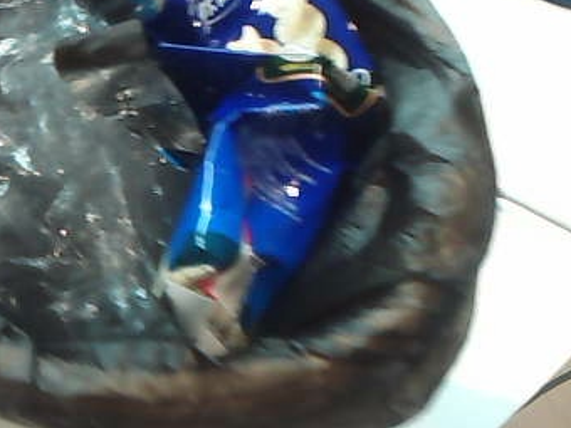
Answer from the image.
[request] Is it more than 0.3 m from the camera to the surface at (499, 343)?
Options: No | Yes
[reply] Yes
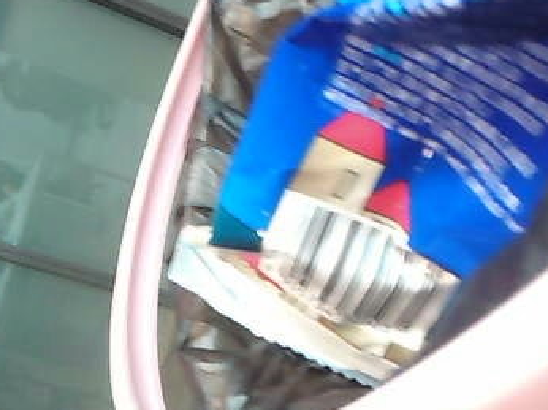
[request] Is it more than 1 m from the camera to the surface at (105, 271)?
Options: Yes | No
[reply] Yes
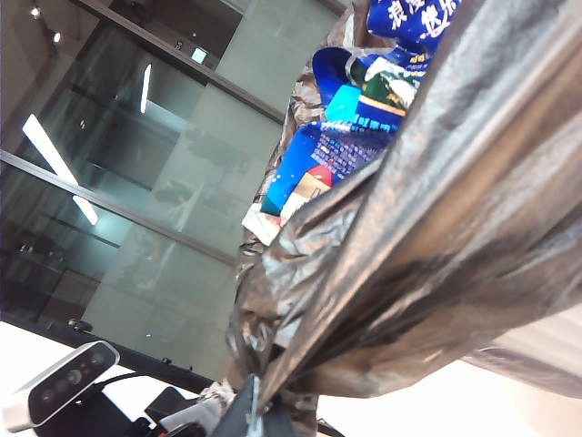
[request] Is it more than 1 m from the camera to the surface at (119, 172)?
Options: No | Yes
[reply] Yes
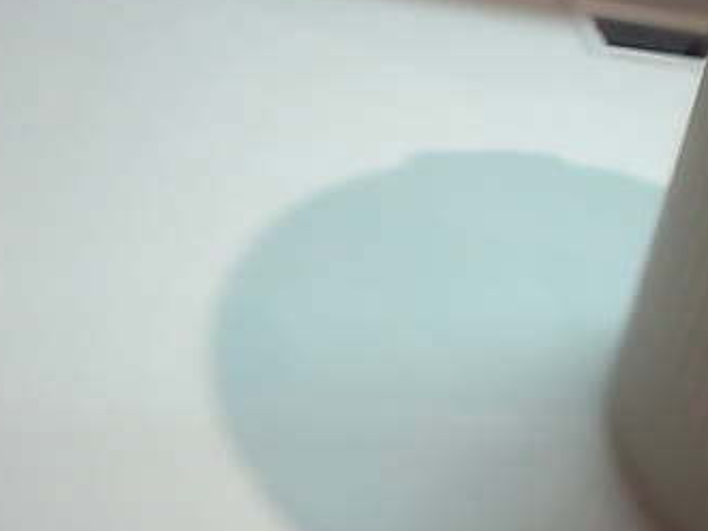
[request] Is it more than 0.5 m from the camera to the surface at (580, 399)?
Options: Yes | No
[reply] No
